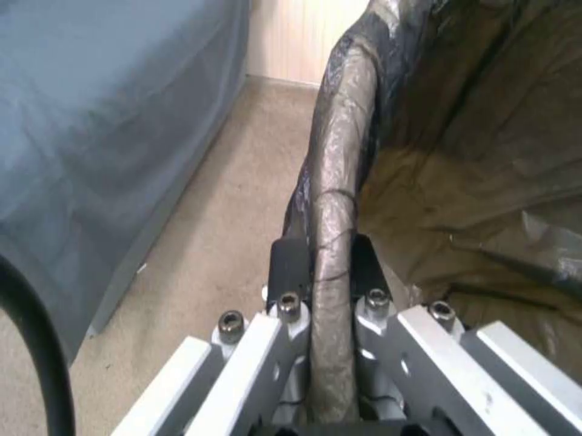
So how much further back is the surface at (243, 204) than the surface at (24, 363), then in cm? Roughly is fine. Number only.
Answer: 22
What distance is the surface at (198, 233) from the camera at in cm? Roughly is fine. Number only.
Answer: 65
The surface at (238, 20) nearer to the lens than the surface at (42, 221)?
Answer: No
Which has the larger depth value, the surface at (30, 221) or the surface at (188, 141)?
Answer: surface at (188, 141)
If you measured straight from the surface at (30, 221) to the surface at (42, 221) with a ruler, what would you get in cm? Roughly is fine. Number only.
Answer: 1
